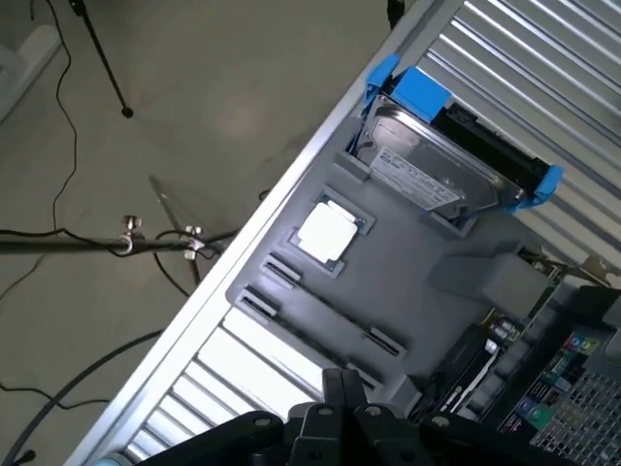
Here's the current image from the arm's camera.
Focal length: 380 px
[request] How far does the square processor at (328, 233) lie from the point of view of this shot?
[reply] Estimated at 13.2 inches.
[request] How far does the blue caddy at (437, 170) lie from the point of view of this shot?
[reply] Estimated at 9.3 inches.
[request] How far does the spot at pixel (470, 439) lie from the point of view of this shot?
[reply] Estimated at 3.7 inches.
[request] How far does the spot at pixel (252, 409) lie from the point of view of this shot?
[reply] Estimated at 13.9 inches.
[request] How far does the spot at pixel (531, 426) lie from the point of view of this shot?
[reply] Estimated at 11.8 inches.
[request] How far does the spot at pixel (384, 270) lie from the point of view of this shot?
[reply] Estimated at 13.6 inches.
